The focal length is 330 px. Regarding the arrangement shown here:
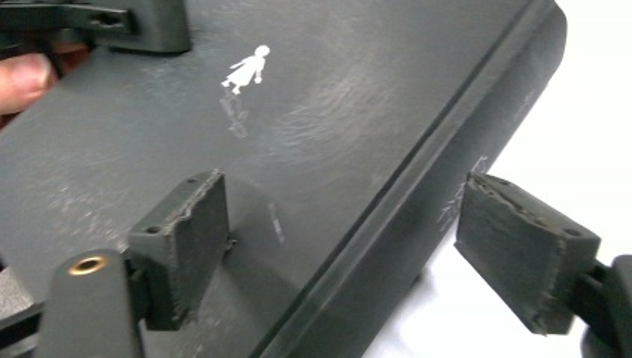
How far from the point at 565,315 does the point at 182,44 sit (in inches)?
5.96

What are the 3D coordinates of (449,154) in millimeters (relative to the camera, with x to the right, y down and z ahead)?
(44, -8, 105)

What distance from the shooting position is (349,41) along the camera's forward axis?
0.407 feet

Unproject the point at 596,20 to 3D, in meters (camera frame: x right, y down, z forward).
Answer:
(0.154, -0.086, 0.176)

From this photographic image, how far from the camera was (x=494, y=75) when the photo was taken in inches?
4.31

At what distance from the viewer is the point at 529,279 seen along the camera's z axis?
70 mm

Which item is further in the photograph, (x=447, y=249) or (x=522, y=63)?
(x=447, y=249)

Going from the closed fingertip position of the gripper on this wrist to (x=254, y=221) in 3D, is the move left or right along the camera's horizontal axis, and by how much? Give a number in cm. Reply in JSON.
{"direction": "left", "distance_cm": 2.7}

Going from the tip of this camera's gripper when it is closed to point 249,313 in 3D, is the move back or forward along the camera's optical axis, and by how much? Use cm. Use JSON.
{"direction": "back", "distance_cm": 3.3}

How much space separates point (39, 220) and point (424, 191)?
0.123 metres

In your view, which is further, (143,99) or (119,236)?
(143,99)

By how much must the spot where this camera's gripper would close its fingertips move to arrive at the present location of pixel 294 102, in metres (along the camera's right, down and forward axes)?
(-0.017, -0.035, 0.007)

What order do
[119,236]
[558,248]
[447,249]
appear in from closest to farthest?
1. [558,248]
2. [119,236]
3. [447,249]

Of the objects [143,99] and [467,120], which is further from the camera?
[143,99]

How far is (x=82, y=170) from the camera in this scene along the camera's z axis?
105 millimetres

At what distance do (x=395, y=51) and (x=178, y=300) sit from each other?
10.6cm

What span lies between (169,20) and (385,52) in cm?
8.5

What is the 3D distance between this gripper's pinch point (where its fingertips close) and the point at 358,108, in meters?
0.032

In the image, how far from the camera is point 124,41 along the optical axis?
0.130 m

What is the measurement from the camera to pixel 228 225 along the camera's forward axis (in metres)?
0.087

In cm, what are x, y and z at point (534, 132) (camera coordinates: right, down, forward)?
(10.4, -2.2, 15.2)

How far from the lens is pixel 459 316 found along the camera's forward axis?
125 millimetres

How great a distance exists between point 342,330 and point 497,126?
0.296 ft

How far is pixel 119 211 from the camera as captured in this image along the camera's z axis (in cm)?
9.8

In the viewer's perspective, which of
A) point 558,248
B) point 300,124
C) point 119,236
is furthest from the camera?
point 300,124

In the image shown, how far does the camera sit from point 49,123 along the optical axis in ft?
0.419
